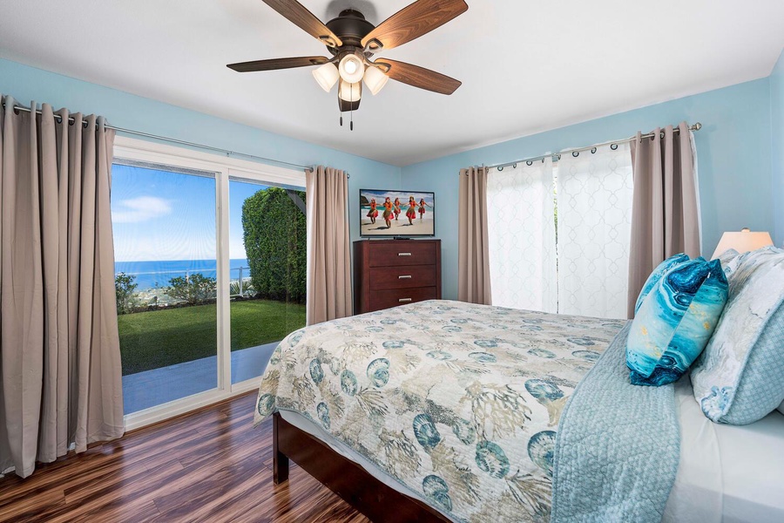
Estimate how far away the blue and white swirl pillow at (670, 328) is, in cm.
95.3
